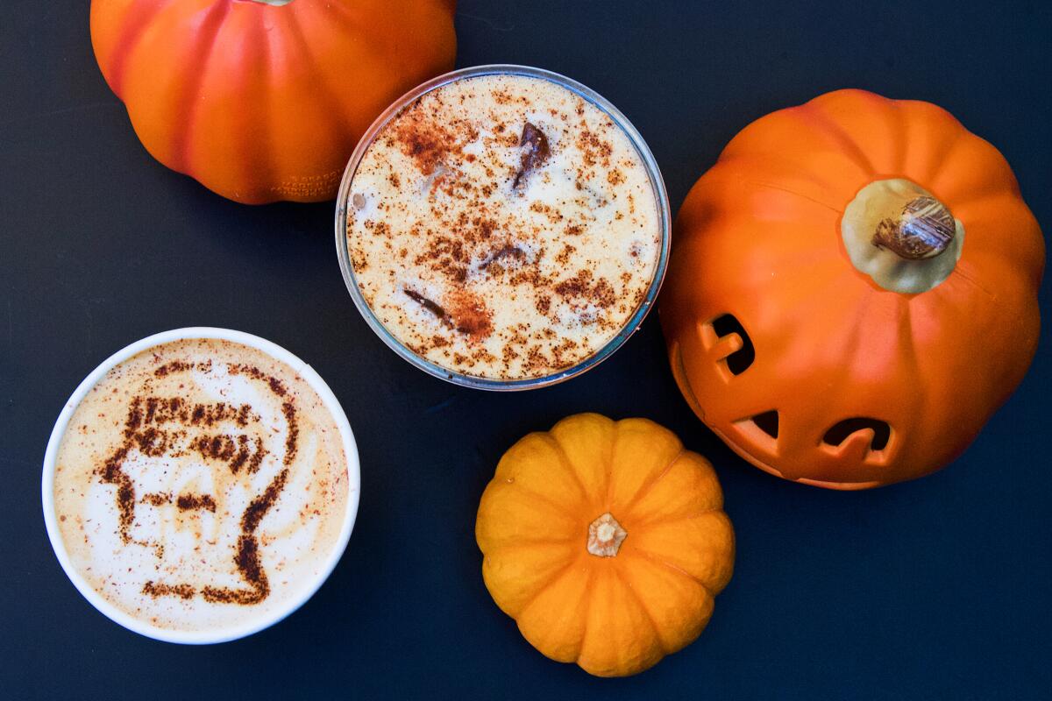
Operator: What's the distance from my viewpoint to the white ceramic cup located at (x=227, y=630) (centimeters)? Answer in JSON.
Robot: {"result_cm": 36.4}
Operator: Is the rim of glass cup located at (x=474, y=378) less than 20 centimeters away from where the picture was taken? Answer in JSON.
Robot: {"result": false}
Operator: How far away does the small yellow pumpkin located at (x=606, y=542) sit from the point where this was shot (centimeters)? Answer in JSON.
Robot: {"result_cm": 38.9}
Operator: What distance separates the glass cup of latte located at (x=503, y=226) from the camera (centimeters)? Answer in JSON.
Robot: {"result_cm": 37.4}
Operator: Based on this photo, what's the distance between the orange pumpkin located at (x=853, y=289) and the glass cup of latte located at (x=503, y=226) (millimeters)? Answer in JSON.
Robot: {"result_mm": 103}
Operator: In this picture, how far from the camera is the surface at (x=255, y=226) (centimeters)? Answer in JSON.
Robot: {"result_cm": 42.4}
